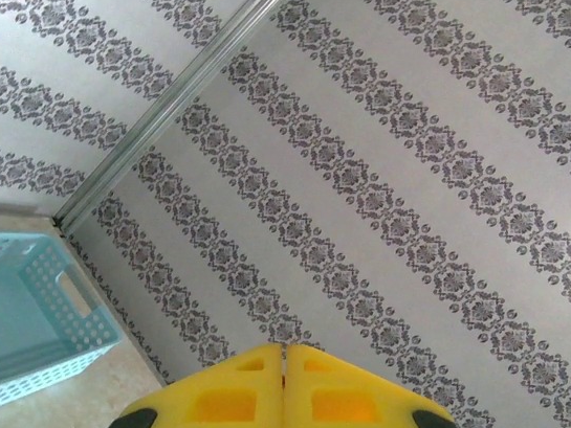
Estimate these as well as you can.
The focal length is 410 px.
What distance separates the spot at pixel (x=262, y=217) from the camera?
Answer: The depth is 75.4 cm.
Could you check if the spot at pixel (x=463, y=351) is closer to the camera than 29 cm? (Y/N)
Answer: N.
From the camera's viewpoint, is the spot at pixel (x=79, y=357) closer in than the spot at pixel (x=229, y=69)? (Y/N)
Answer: Y.
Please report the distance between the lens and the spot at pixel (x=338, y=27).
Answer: The spot at pixel (x=338, y=27) sits about 73.7 cm away.
